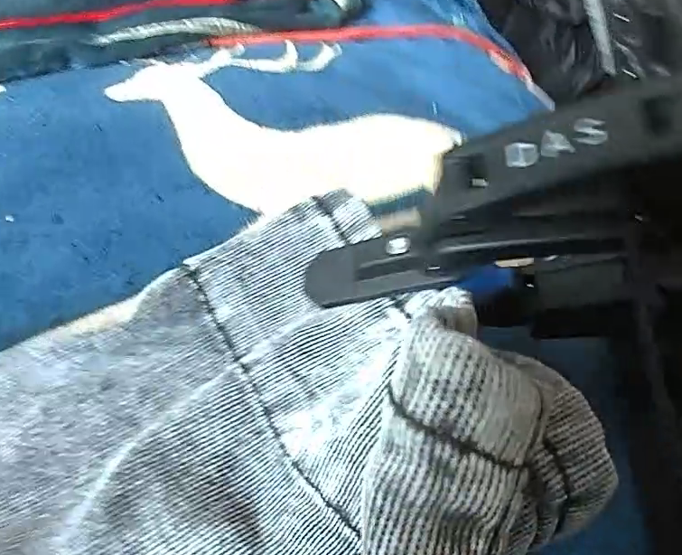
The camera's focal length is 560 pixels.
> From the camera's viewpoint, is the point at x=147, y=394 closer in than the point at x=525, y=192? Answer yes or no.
No.
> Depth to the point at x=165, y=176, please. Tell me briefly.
I'd say 240 mm.
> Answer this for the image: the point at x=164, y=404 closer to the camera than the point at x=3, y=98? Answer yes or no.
Yes.
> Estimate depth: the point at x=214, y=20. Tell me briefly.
325 mm from the camera.
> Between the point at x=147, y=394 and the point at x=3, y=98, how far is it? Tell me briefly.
Around 216 mm.
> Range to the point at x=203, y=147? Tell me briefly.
Close to 257 mm.
